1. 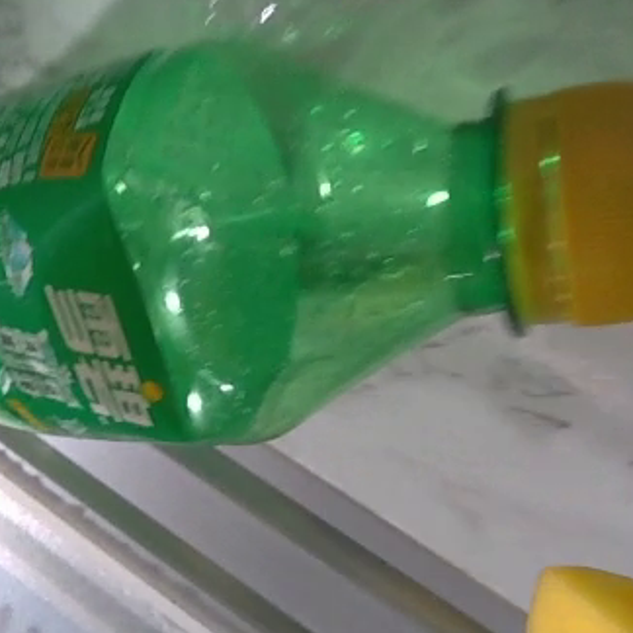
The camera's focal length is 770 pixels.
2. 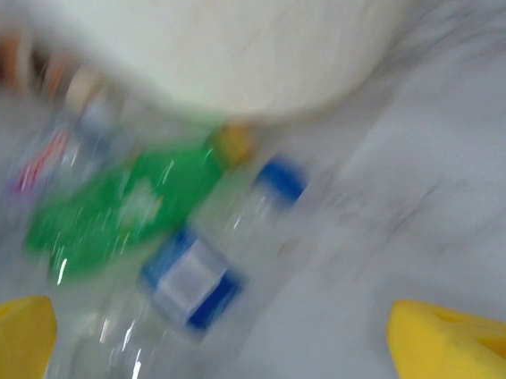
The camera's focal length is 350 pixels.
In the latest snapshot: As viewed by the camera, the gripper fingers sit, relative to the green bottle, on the right.
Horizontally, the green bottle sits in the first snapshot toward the left.
